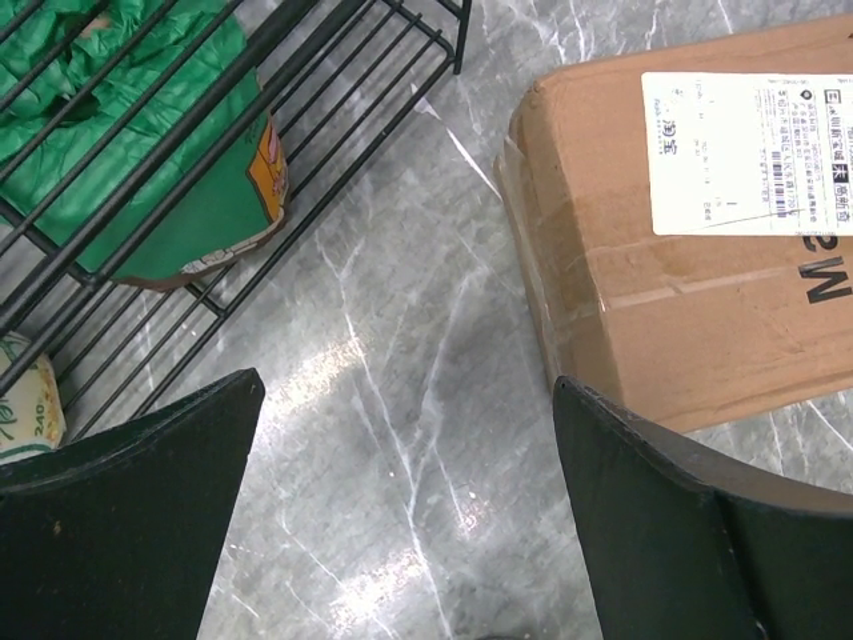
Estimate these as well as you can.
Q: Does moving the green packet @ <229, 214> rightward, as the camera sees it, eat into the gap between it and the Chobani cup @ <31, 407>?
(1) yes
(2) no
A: 2
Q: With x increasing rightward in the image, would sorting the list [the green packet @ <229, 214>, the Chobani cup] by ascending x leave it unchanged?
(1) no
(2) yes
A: 1
